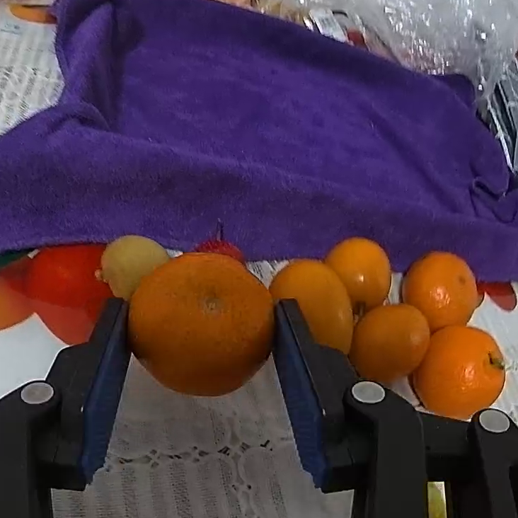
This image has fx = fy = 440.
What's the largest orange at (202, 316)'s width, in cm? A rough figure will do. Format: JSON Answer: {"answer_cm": 4}
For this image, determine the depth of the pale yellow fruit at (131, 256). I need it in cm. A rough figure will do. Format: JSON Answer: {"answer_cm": 15}
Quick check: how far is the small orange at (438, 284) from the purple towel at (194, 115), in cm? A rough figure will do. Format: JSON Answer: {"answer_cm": 16}
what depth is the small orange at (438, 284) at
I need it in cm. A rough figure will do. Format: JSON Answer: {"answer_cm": 18}
